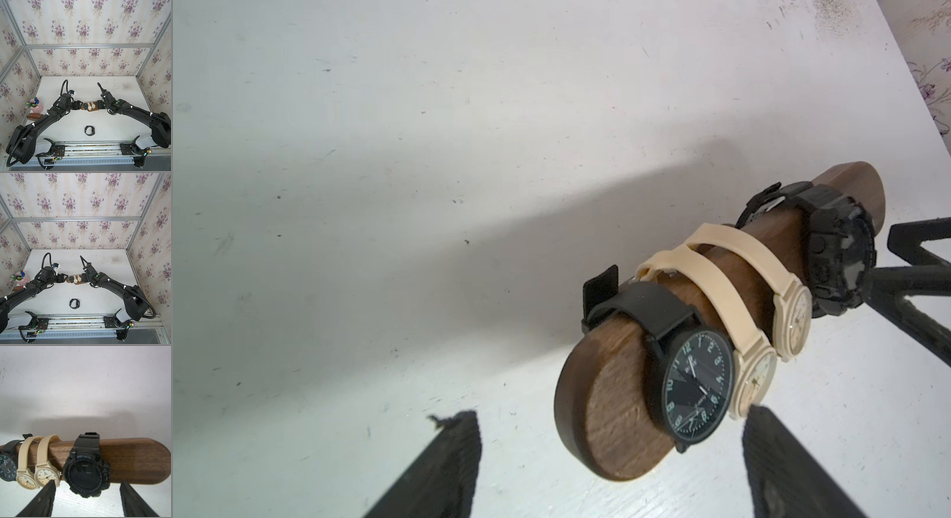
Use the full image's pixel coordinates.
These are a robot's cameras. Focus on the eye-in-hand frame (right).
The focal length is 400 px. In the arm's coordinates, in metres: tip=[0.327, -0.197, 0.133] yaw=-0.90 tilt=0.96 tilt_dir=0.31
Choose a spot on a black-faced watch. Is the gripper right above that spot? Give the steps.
Black-faced watch: at (696, 381)
Where the gripper would land: (553, 416)
Error right in the picture ≈ 0.051 m
Error up in the picture ≈ 0.009 m
Picture right, in the arm's axes = (cos(yaw), sin(yaw)) = (cos(-0.90), sin(-0.90)) = (0.622, -0.783)
Picture up, in the arm's axes = (-sin(yaw), cos(yaw)) = (0.783, 0.622)
Move = error right × picture right + error up × picture up = 0.051 × (0.622, -0.783) + 0.009 × (0.783, 0.622) = (0.039, -0.034) m
Target = tip + move = (0.327, -0.197) + (0.039, -0.034) = (0.366, -0.231) m
Length of the move = √(0.039² + (-0.034)²) = 0.052 m
Lined up (within 0.02 m)? 0.052 ≥ 0.02, so no
